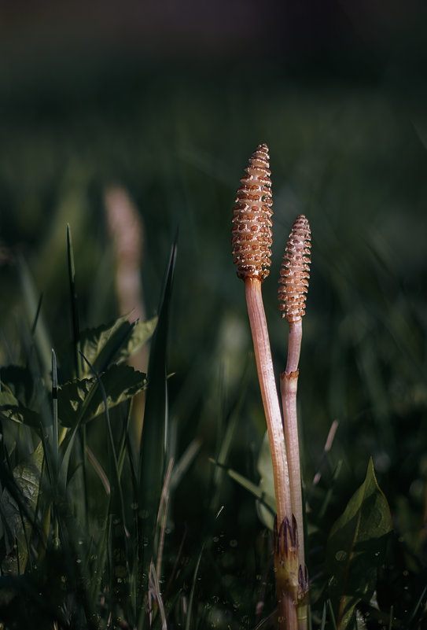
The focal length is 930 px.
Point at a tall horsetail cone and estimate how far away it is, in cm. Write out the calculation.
Pixel: (253, 218)
Edges: (250, 276), (259, 145)
Size in the image = √((259 − 250)² + (276 − 145)²) = 131 px
Real size ≈ 2.9 cm
Depth = focal length × real size ÷ size in the image = 930 × 2.9 ÷ 131 = 20.6 cm
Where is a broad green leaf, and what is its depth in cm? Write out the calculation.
Pixel: (266, 485)
Edges: (265, 432), (269, 528)
Size in the image = √((269 − 265)² + (528 − 432)²) = 96 px
Real size ≈ 2.6 cm
Depth = focal length × real size ÷ size in the image = 930 × 2.6 ÷ 96 = 25.2 cm
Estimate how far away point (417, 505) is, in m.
0.29
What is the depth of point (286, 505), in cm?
20.8
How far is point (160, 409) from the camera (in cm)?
21.8
